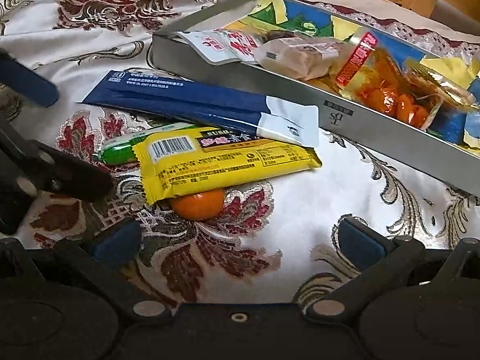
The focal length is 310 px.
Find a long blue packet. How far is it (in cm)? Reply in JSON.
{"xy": [187, 106], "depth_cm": 20.0}
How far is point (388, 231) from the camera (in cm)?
17.8
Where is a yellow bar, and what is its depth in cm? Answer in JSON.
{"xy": [228, 163], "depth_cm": 16.9}
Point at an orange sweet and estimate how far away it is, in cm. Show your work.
Pixel: (199, 204)
Endpoints: (174, 212), (224, 202)
Span in the image = sqrt((224 - 174)^2 + (212 - 202)^2) = 51 px
Actual span: about 2.9 cm
Distance = focal length * actual span / span in the image = 310 * 2.9 / 51 = 17.6 cm
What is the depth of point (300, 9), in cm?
42.0
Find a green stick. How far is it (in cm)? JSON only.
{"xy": [121, 151], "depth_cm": 18.2}
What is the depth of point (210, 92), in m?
0.209
